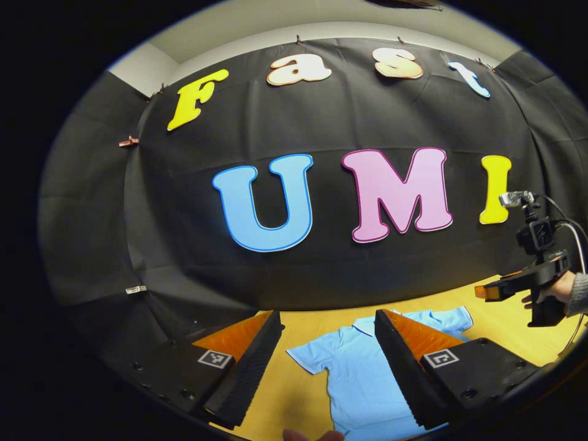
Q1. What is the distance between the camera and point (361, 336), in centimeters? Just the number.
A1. 46.2

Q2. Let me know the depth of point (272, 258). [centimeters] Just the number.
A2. 61.2

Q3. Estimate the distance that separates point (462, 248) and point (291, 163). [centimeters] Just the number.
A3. 67.2

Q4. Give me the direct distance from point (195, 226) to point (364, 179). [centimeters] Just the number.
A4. 57.7

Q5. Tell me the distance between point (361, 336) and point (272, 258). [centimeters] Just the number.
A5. 39.3

